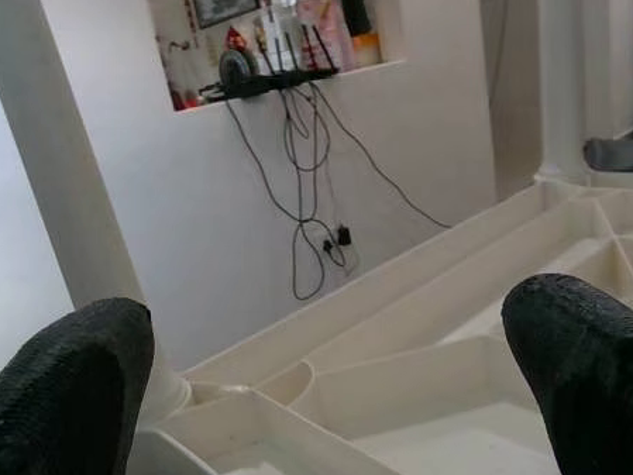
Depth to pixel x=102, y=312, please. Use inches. Approximately 3.5 in.
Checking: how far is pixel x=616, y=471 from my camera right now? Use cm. About 7.3 cm.
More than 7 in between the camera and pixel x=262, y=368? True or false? True.
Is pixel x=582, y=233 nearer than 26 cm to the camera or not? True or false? False.
